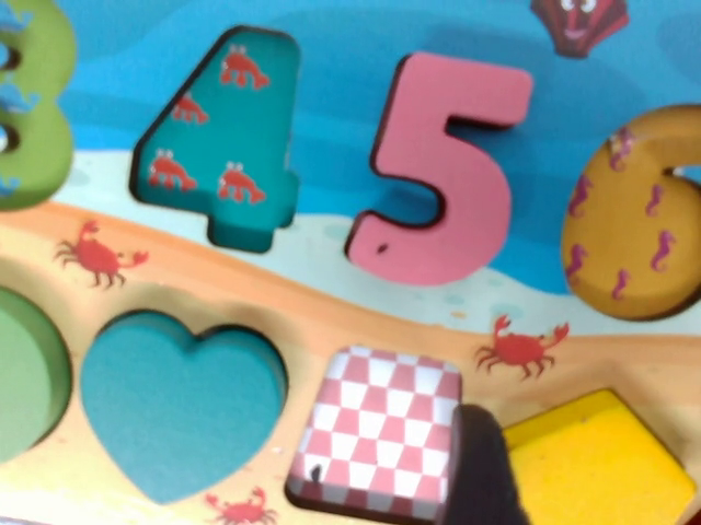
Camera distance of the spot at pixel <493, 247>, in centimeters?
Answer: 11.8 centimeters
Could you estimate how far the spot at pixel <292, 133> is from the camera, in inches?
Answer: 4.6 inches
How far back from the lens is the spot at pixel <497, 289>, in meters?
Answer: 0.122 meters
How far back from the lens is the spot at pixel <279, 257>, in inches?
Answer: 4.8 inches
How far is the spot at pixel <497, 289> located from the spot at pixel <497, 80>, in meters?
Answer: 0.037 meters
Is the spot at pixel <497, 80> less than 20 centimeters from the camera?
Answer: yes
